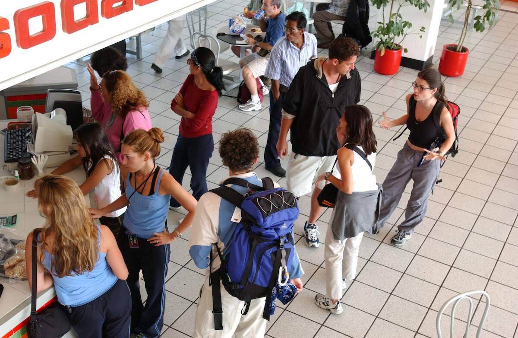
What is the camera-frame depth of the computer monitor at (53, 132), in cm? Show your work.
Edges: (33, 132), (73, 132)
Real size across the view ≈ 28.5 cm
Size in the image = 73 - 33 = 40 px
Focal length ≈ 510 px
Distance = focal length * real size / size in the image = 510 * 28.5 / 40 = 363.4 cm
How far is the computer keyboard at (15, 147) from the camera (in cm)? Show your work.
Edges: (17, 128), (17, 162)
Real size across the view ≈ 24.4 cm
Size in the image = 162 - 128 = 34 px
Distance = focal length * real size / size in the image = 510 * 24.4 / 34 = 366.0 cm
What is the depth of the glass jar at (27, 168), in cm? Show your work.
Edges: (25, 157), (25, 180)
Real size across the view ≈ 15.9 cm
Size in the image = 180 - 157 = 23 px
Distance = focal length * real size / size in the image = 510 * 15.9 / 23 = 352.6 cm
